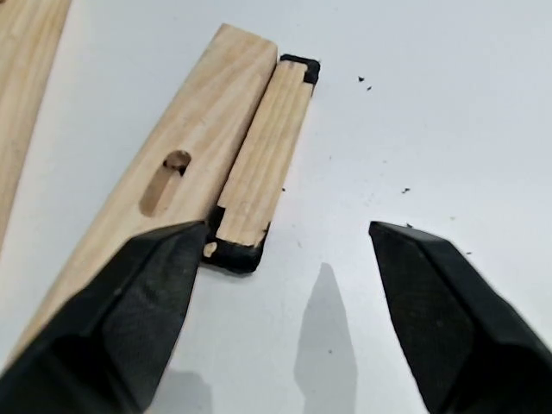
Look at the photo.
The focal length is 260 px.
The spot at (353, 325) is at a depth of 10.7 centimeters.
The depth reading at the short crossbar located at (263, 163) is 12.4 centimeters.
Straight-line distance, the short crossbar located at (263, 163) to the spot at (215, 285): 6.0 centimeters.
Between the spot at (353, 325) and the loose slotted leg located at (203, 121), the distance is 11.2 centimeters.
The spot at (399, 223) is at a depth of 12.7 centimeters.
